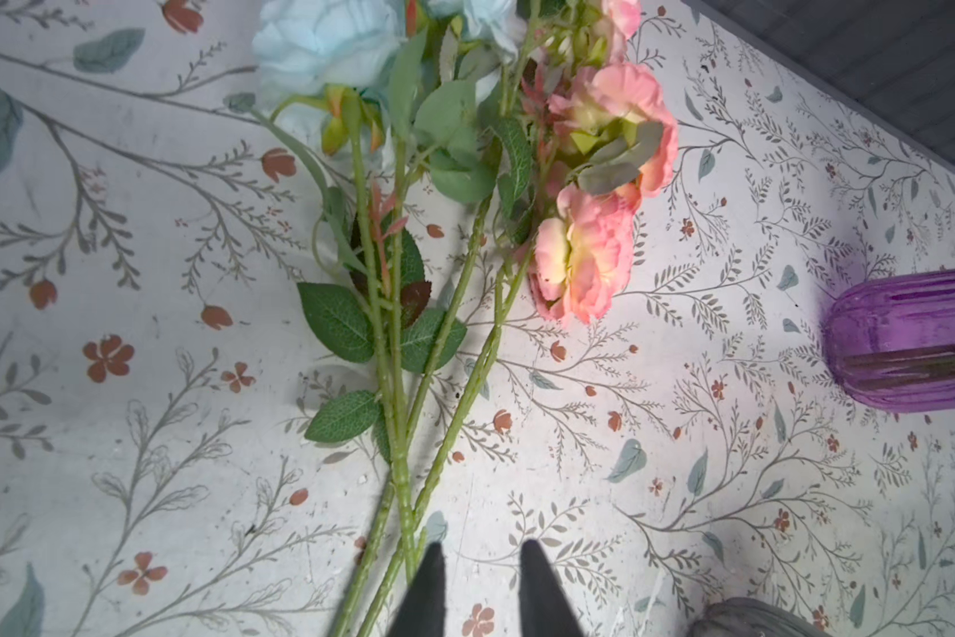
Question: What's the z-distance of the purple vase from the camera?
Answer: 27.8cm

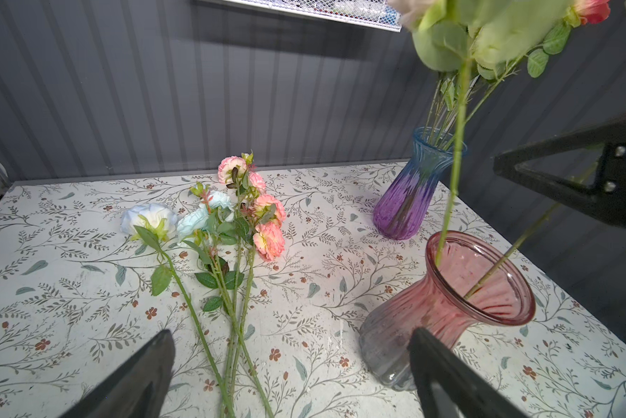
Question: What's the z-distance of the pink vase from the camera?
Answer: 24.8cm

